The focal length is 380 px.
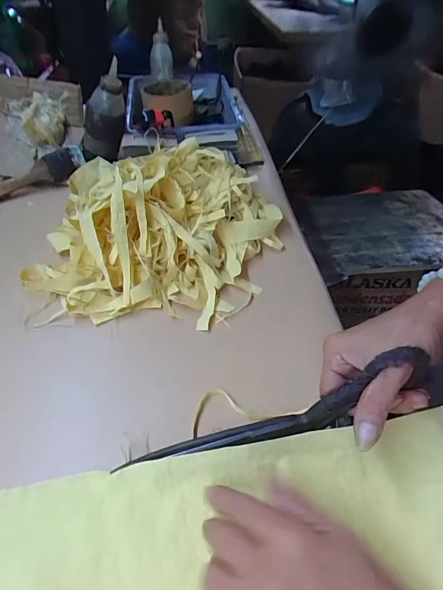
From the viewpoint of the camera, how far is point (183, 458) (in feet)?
0.87

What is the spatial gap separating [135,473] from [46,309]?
0.20 m

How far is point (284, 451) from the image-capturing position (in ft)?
0.87

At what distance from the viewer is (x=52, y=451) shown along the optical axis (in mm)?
352

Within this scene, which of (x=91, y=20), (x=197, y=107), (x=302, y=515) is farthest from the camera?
(x=197, y=107)

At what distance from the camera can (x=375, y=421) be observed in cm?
23.7

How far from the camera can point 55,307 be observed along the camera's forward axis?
1.234ft

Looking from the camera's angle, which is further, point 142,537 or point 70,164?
point 70,164

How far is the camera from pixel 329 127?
0.93 meters

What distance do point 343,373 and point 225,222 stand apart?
222mm

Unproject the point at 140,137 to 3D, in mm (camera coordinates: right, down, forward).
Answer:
(-111, -214, 511)

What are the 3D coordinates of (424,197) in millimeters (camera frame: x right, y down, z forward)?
(450, -217, 834)

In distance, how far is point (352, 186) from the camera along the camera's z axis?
5.420 ft

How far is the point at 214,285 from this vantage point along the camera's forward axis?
1.269 ft

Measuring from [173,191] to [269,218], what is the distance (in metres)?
0.11

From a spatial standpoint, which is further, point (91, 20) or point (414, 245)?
point (414, 245)

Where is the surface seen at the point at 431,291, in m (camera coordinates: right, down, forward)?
(0.152, -0.002, 0.271)

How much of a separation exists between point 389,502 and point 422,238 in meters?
0.58

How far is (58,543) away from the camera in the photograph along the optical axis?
23.7 centimetres

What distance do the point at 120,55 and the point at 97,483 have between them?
1.68 m

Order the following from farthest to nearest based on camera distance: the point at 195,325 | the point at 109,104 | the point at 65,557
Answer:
the point at 109,104 → the point at 195,325 → the point at 65,557

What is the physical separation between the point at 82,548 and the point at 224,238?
0.31 metres
